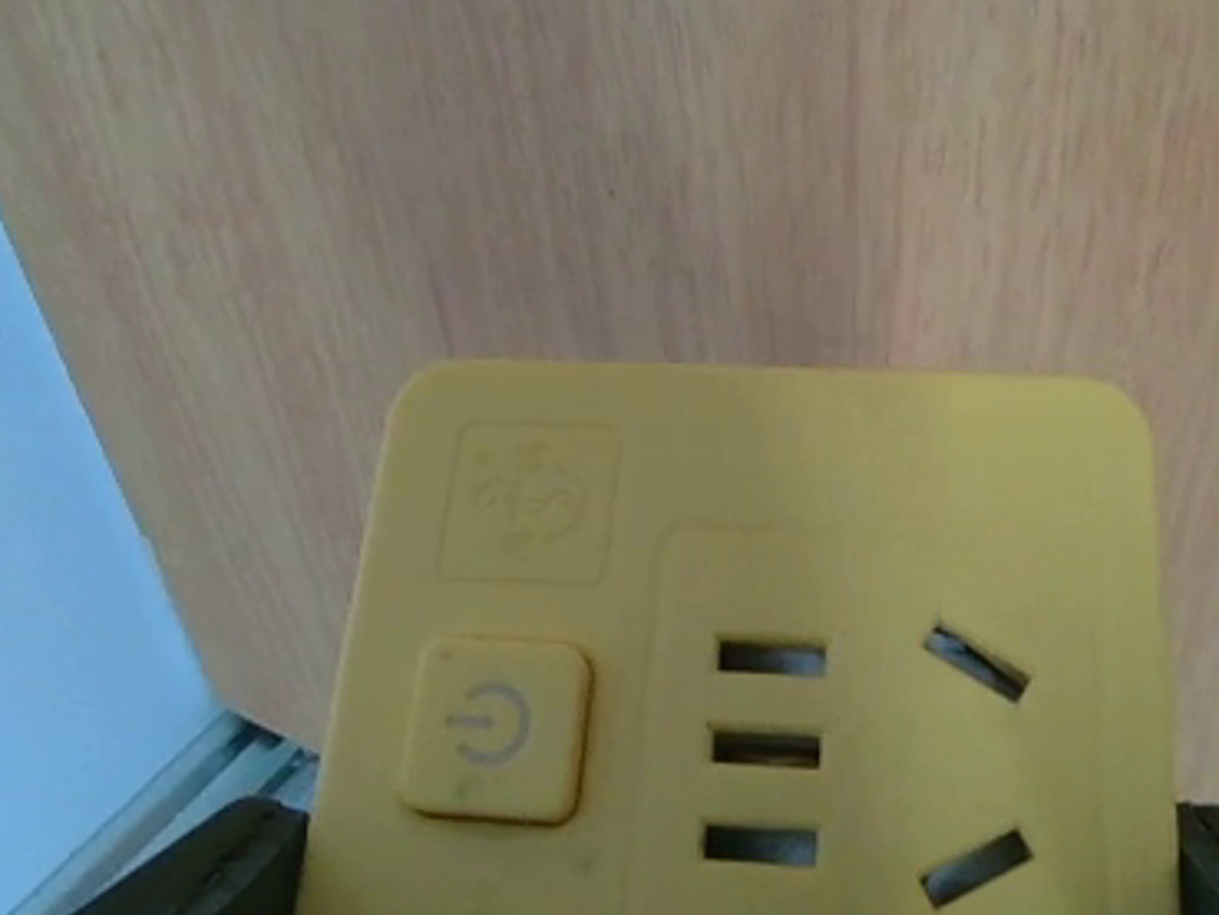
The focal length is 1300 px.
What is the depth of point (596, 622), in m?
0.090
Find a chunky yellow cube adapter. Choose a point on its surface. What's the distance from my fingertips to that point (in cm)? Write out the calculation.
Where the fingertips would meet: pixel (728, 864), depth ≈ 9.5 cm
Chunky yellow cube adapter: pixel (741, 860), depth ≈ 8.4 cm
Forward = object depth − fingertip depth = 8.4 − 9.5 = -1.1 cm
Right of the fingertips ≈ 0.1 cm
Down from the fingertips ≈ -0.4 cm
Straight-line distance = √(forward² + right² + down²) = √((-1.1)² + 0.1² + (-0.4)²) = 1.2 cm
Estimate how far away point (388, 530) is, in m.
0.094
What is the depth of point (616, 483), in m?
0.094
